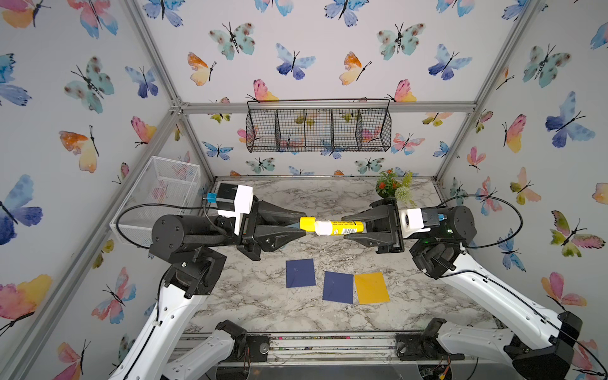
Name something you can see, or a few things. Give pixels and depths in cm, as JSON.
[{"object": "yellow envelope", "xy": [371, 288], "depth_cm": 87.4}, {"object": "dark blue envelope", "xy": [338, 287], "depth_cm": 88.4}, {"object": "aluminium base rail", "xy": [280, 349], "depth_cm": 76.1}, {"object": "artificial flowers in white pot", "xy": [389, 184], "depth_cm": 99.0}]
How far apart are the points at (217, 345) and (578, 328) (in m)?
0.722
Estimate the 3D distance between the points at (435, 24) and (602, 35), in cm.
39.7
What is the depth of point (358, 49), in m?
0.825
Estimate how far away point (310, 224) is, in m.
0.389
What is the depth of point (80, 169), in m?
0.594
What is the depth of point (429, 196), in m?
1.166
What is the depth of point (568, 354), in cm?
37.0
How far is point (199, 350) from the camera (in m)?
0.557
